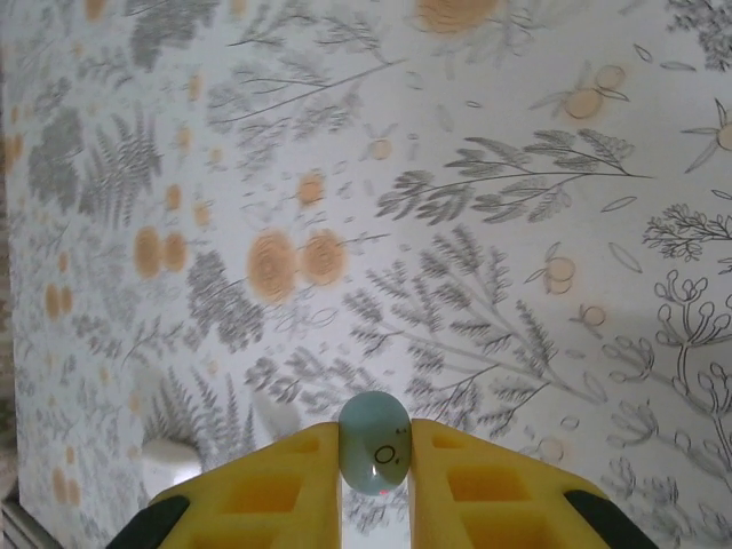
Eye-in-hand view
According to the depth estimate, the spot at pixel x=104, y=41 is 38.2 centimetres from the camera.
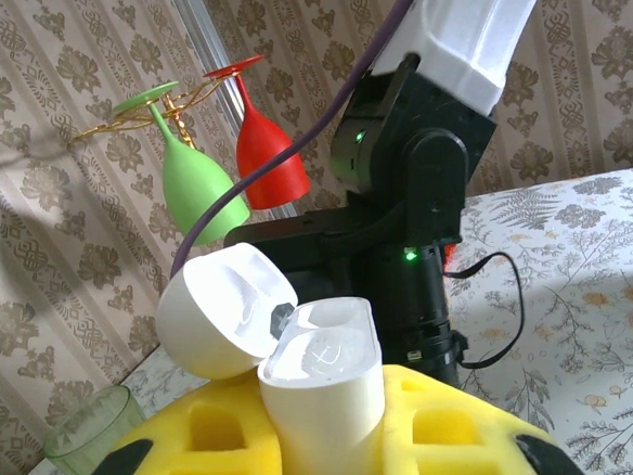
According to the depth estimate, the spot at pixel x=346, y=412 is 6.3 centimetres from the camera.
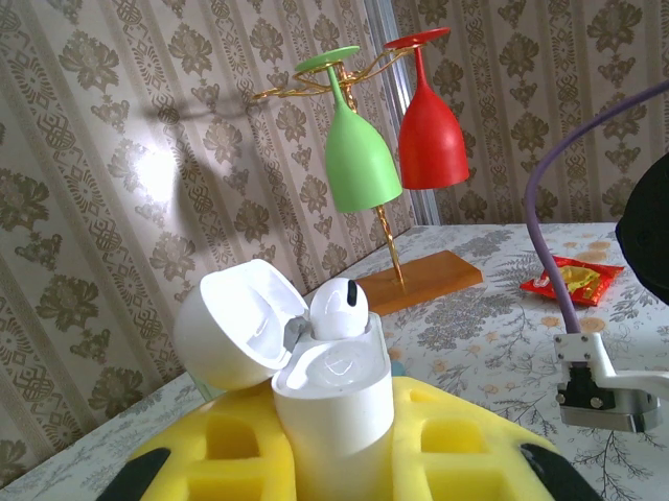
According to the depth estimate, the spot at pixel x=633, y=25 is 58.1 centimetres from the camera.
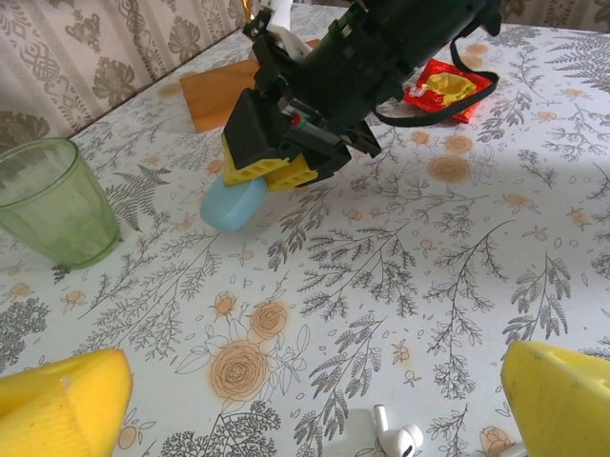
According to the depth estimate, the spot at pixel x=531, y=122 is 38.7 centimetres from the camera.
